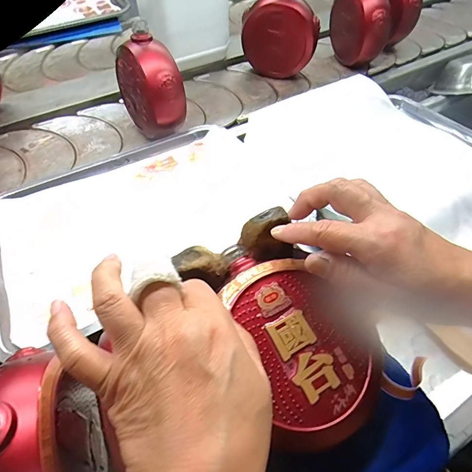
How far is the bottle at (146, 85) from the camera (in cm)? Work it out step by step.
Endpoints: (133, 19), (175, 132)
Real size ~ 18.4 cm
Size in the image = sqrt((175 - 133)**2 + (132 - 19)**2) = 121 px
Focal length ~ 350 px
Depth = focal length * real size / size in the image = 350 * 18.4 / 121 = 53.2 cm
